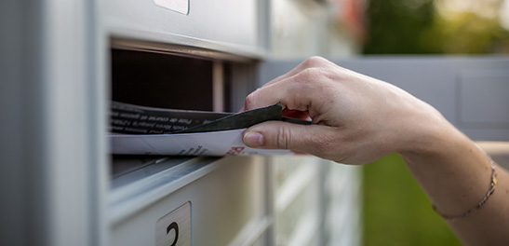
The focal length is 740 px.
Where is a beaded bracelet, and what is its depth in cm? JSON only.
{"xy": [480, 202], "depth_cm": 60.4}
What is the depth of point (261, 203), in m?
0.714
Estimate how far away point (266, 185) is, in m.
0.722
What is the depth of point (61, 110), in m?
0.358
